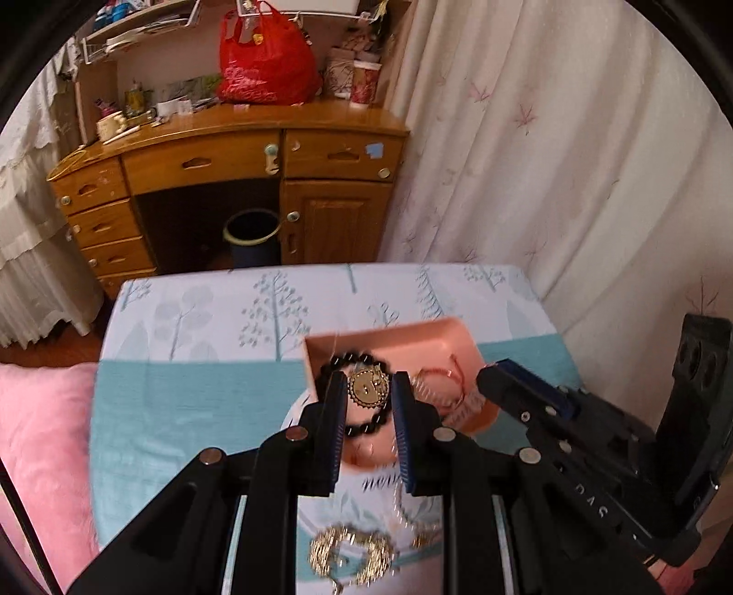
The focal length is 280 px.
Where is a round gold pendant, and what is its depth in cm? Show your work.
Position in the image: (367, 383)
Opposite edges: (368, 366), (368, 408)
Span in the image = 408 - 366 = 42 px
True span: about 4.3 cm
Depth = focal length * true span / span in the image = 280 * 4.3 / 42 = 28.7 cm
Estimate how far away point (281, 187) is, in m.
0.75
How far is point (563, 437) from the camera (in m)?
0.10
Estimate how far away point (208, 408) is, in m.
0.24
